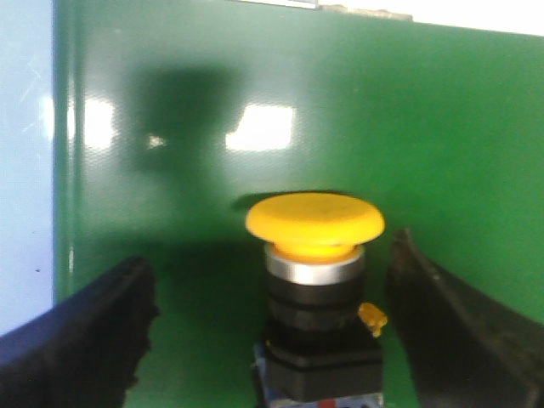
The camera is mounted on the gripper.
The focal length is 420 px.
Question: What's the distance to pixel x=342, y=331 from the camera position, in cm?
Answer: approximately 12.3 cm

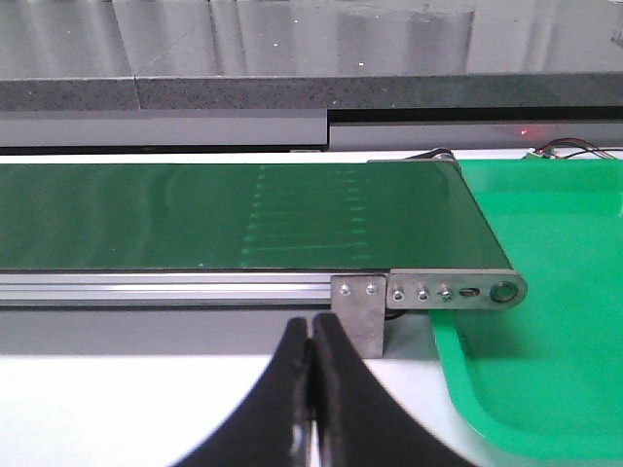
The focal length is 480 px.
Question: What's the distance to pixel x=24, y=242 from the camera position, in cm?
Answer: approximately 31.4 cm

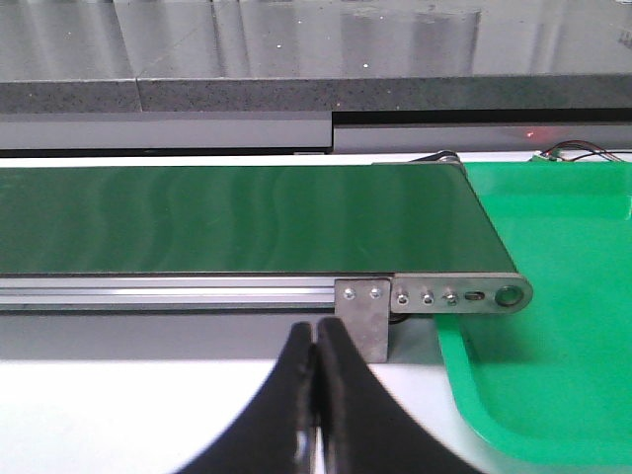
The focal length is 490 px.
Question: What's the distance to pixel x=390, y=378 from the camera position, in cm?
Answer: approximately 30.7 cm

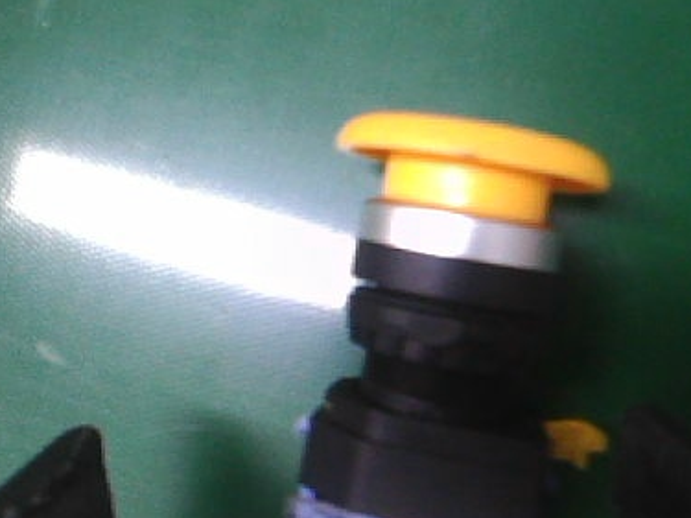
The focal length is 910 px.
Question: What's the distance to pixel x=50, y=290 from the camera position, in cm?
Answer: approximately 15.9 cm

